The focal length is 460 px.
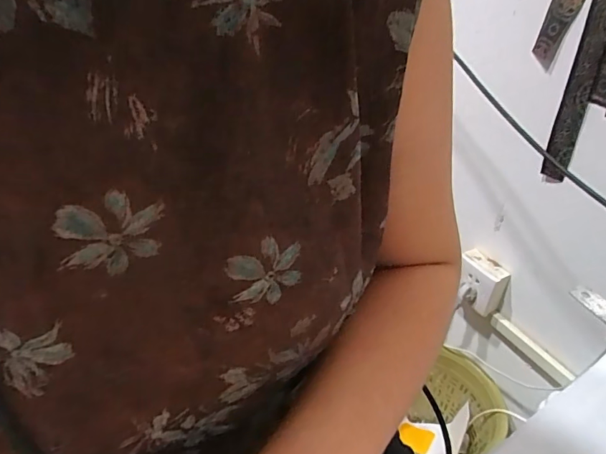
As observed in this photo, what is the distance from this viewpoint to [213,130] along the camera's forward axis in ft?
0.56

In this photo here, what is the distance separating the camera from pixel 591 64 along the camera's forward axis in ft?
2.00

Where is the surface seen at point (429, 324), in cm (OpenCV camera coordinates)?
(8.6, 6.6, 30.7)

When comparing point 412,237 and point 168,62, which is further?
point 412,237

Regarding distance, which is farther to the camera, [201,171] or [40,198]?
[201,171]

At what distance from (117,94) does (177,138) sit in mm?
26

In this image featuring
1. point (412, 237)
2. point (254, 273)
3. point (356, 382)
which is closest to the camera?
point (254, 273)

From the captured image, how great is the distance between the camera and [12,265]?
0.513 feet

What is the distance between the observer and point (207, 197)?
0.592 ft

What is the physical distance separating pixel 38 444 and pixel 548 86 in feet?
2.42

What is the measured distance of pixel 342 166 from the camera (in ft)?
0.68

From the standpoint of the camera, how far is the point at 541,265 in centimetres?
73.0

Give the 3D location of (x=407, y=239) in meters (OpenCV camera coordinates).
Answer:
(0.077, 0.009, 0.329)

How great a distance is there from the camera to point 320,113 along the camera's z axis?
0.20m

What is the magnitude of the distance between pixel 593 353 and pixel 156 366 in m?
0.69

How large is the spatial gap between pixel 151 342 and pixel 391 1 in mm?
182

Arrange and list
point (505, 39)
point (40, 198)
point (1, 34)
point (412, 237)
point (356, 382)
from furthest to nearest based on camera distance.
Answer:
1. point (505, 39)
2. point (412, 237)
3. point (356, 382)
4. point (40, 198)
5. point (1, 34)

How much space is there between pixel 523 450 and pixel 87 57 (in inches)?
12.58

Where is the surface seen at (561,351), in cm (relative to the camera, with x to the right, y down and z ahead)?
(42.4, 20.3, 72.6)

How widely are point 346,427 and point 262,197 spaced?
0.437 ft

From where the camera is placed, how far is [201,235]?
18.5cm

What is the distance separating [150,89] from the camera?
157 mm

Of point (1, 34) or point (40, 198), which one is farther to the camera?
point (40, 198)
